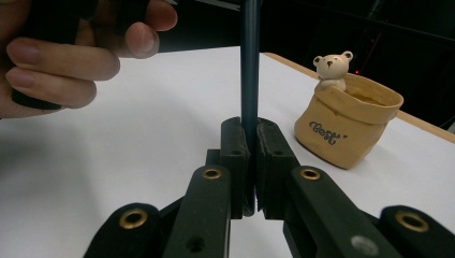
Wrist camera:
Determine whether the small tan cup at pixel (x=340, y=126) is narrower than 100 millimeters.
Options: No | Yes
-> Yes
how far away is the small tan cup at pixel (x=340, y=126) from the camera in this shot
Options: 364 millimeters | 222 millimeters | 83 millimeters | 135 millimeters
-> 222 millimeters
